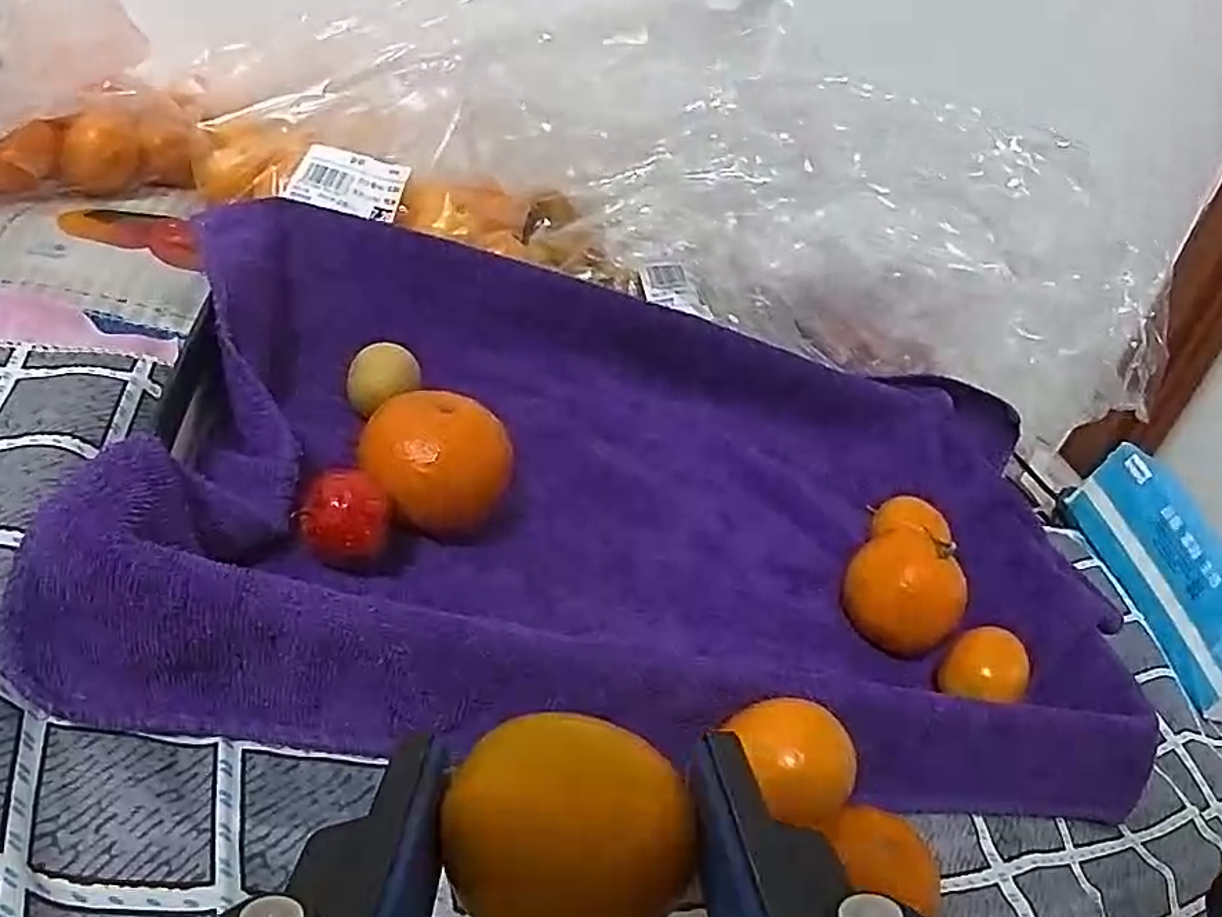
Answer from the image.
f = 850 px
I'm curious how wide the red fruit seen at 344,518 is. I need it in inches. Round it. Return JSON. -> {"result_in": 1}
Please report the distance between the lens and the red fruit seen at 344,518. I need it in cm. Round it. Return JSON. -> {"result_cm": 20}
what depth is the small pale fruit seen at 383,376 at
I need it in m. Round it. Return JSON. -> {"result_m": 0.25}
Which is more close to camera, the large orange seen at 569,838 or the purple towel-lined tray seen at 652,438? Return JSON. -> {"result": "large orange"}
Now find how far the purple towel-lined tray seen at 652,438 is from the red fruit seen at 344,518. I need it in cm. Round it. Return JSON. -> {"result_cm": 15}
